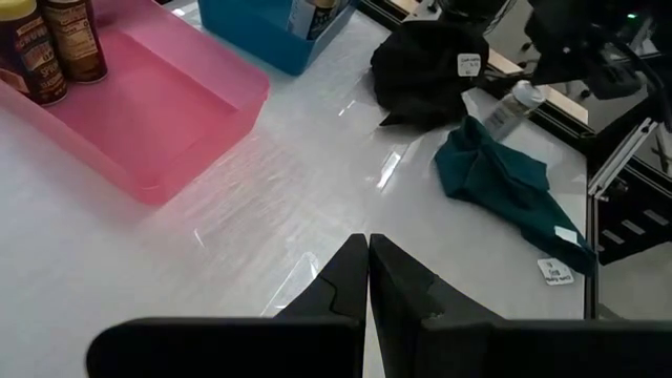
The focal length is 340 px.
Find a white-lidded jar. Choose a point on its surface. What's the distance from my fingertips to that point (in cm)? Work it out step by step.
Where the fingertips would meet: at (369, 251), depth ≈ 11.0 cm
White-lidded jar: at (526, 98), depth ≈ 49.5 cm
Forward = object depth - fingertip depth = 49.5 - 11.0 = 38.5 cm
Right of the fingertips ≈ 26.6 cm
Down from the fingertips ≈ -15.7 cm
Distance = sqrt(forward^2 + right^2 + down^2) = sqrt(38.5^2 + 26.6^2 + (-15.7)^2) = 49.4 cm
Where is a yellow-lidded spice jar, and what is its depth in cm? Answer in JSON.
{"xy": [32, 72], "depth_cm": 32.2}
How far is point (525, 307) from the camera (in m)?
0.416
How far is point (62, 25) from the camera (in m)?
0.323
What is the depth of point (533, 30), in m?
0.390
